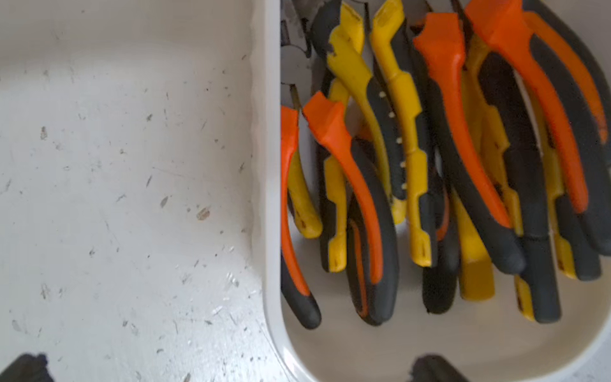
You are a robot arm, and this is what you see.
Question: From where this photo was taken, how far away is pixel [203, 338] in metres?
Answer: 0.218

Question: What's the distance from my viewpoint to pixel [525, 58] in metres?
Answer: 0.181

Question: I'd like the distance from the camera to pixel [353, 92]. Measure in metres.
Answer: 0.187

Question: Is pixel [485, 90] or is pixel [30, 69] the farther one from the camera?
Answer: pixel [485, 90]

